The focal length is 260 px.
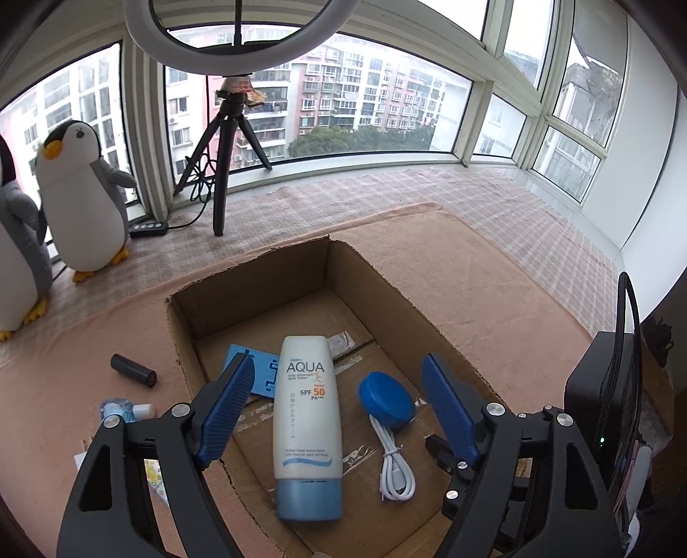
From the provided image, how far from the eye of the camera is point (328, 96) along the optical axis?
1.410ft

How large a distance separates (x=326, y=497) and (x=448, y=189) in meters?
0.628

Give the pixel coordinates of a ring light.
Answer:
(241, 37)

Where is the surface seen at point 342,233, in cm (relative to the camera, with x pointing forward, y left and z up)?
(36.2, -0.6, 7.2)

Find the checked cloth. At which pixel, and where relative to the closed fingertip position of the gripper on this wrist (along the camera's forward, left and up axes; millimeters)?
(493, 202), offset (446, -403, 251)

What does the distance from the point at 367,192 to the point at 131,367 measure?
46.0 cm

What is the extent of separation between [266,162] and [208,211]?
0.143 m

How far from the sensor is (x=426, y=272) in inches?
13.03

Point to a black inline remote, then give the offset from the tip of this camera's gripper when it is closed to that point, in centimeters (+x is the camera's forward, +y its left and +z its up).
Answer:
(147, 229), offset (17.9, 28.0, 11.7)

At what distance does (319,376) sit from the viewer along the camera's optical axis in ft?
0.596

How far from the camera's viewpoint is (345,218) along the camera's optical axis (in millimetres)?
398

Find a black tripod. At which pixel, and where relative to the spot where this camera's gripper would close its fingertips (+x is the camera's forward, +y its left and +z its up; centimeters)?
(225, 159), offset (16.4, 14.7, 20.0)

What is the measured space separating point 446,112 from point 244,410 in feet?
2.832

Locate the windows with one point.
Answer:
(365, 85)

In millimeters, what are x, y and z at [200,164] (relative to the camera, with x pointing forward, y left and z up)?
(319, 201, 177)

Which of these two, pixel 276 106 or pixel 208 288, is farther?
pixel 276 106

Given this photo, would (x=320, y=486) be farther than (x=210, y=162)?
No

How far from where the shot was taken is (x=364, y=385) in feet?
0.611

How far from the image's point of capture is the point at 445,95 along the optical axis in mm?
574

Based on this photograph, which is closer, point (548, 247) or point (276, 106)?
point (276, 106)

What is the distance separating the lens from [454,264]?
0.353 m

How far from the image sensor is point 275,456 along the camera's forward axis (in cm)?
13.9
